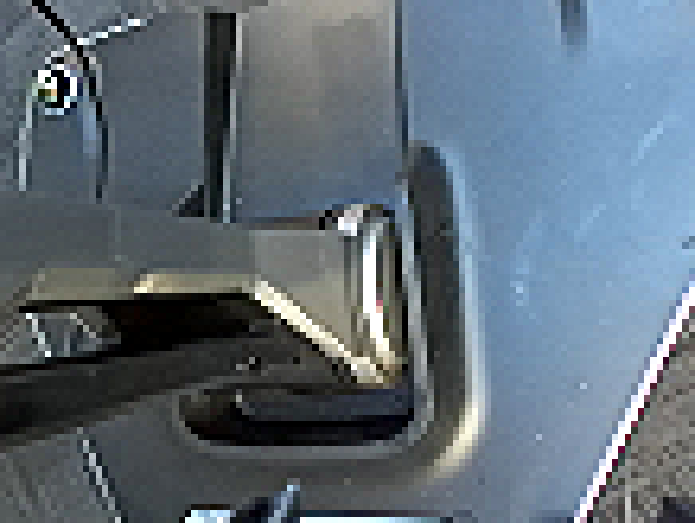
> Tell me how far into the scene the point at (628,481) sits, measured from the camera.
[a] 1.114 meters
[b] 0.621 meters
b
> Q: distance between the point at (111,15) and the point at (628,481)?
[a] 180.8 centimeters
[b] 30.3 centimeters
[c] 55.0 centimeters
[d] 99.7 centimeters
d
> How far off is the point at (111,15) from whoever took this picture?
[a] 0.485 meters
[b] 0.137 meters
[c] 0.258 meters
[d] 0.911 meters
d
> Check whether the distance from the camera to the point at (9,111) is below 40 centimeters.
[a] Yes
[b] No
b
